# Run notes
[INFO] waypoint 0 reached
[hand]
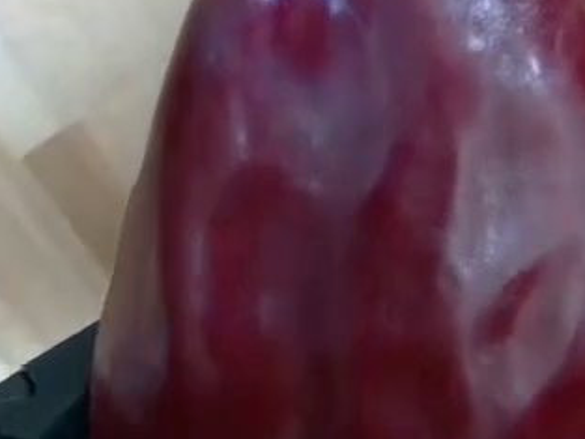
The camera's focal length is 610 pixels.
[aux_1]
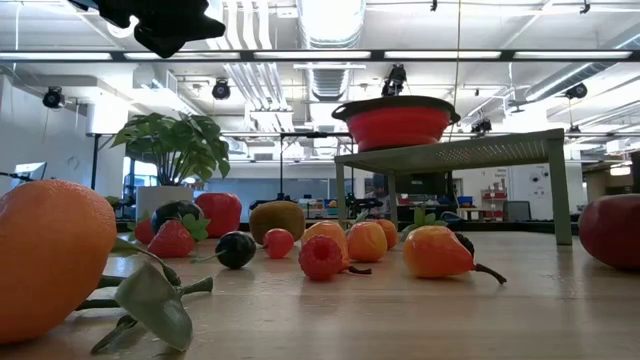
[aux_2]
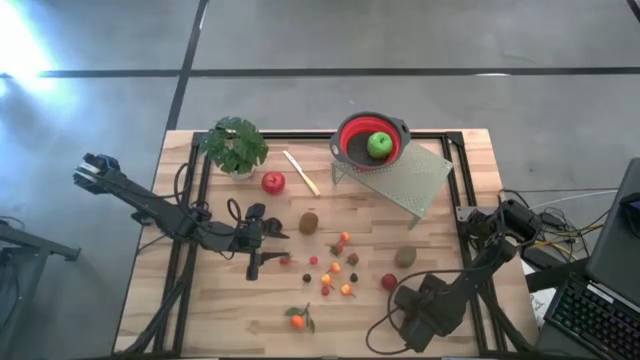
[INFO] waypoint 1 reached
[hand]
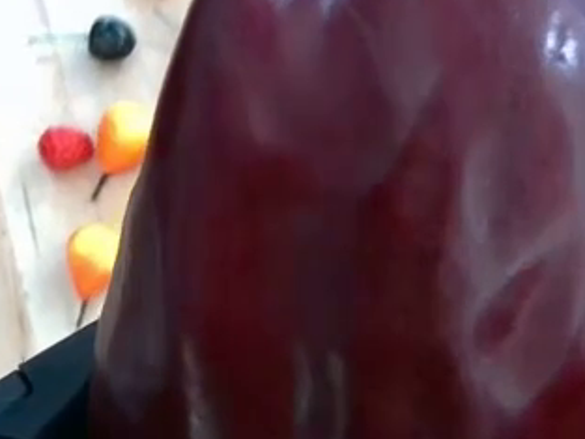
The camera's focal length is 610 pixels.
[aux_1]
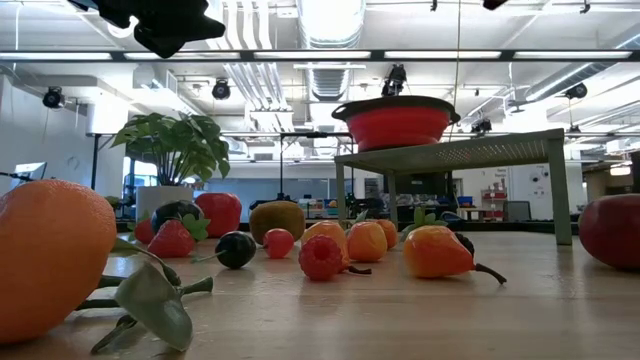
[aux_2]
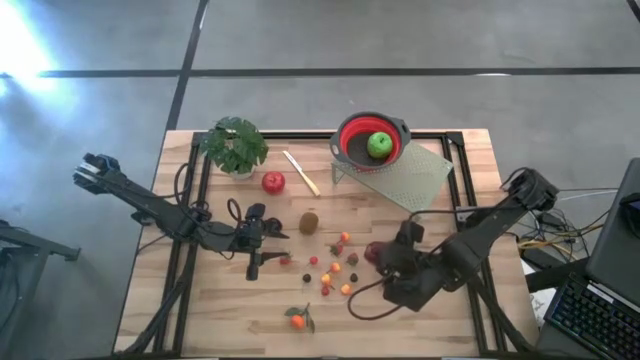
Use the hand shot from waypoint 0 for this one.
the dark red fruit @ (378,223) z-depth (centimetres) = 6.5
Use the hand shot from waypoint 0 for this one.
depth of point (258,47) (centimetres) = 6.7
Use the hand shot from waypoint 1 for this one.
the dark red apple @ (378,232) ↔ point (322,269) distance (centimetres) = 0.7
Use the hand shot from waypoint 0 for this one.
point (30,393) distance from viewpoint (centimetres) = 6.8
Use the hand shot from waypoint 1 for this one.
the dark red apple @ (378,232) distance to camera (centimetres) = 6.0
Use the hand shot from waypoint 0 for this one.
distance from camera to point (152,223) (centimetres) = 7.0
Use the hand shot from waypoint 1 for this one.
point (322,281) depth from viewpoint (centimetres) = 6.1
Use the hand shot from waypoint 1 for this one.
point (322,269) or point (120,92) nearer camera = point (322,269)
